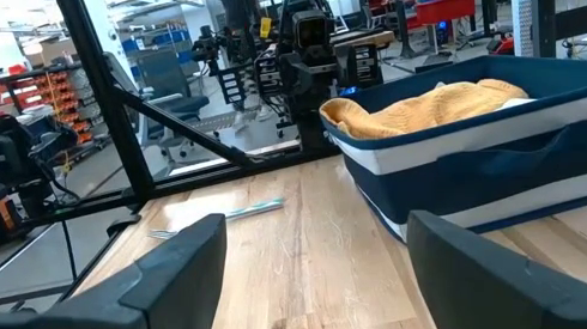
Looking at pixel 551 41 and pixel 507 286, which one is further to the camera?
pixel 551 41

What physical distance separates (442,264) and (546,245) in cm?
34.3

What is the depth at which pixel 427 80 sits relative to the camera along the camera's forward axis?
0.635m

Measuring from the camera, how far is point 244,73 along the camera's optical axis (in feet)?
7.687

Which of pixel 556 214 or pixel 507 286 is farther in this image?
pixel 556 214

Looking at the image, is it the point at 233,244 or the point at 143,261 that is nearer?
the point at 143,261

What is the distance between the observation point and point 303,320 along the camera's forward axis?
1.147 feet

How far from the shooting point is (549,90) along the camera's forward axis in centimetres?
48.8

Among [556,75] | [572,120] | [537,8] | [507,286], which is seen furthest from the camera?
[537,8]

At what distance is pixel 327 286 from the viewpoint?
0.384 m

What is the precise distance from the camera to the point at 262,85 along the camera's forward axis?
1.920 ft

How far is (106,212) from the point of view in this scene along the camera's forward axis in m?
0.825

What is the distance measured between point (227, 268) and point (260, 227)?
0.305 ft

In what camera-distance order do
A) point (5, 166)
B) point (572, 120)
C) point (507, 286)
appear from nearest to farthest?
point (507, 286) → point (572, 120) → point (5, 166)

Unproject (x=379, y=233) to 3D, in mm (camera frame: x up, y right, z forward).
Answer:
(-81, 99, 453)

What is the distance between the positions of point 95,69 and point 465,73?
646 millimetres

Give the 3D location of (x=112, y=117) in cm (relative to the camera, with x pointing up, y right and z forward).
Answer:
(8.9, -34.6, 72.4)

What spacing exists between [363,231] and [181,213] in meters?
0.343

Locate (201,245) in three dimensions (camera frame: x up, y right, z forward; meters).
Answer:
(-0.018, -0.020, 0.084)

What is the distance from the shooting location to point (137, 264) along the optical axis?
7.1 centimetres

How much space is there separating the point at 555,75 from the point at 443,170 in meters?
0.231

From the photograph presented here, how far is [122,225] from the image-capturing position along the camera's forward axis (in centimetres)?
67.9

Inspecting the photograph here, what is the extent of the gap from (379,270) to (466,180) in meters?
0.125
